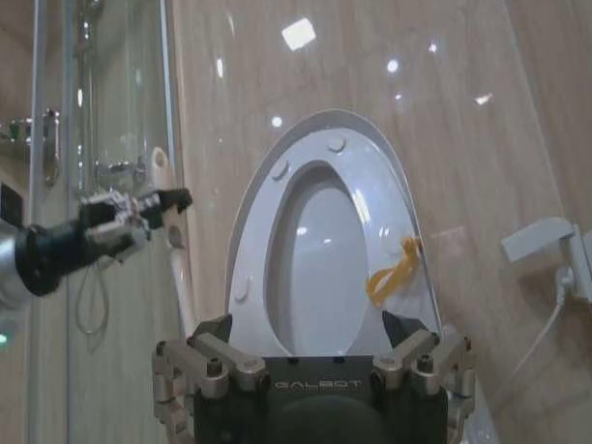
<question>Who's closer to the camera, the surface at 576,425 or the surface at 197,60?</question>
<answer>the surface at 576,425</answer>
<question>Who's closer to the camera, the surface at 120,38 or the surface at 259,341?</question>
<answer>the surface at 259,341</answer>
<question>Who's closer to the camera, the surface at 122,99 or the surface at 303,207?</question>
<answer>the surface at 303,207</answer>
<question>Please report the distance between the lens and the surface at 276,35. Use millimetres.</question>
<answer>1064 mm from the camera.</answer>
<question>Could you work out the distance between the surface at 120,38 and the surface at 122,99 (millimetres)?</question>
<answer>Just about 218 mm.</answer>
